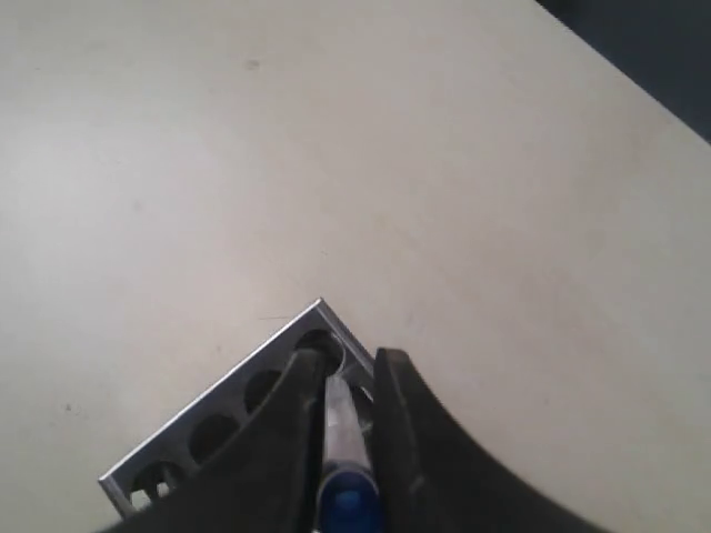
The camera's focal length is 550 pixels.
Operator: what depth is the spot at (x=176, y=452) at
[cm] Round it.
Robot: 21
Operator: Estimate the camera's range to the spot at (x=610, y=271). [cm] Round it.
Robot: 32
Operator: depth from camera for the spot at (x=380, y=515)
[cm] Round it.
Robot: 10
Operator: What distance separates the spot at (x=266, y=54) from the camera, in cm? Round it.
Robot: 36
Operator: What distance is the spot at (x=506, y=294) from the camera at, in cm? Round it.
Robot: 32
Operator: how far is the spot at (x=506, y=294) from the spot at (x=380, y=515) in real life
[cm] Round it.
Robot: 23
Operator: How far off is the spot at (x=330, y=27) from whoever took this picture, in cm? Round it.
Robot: 37
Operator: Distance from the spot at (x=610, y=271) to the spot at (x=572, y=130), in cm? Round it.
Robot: 9
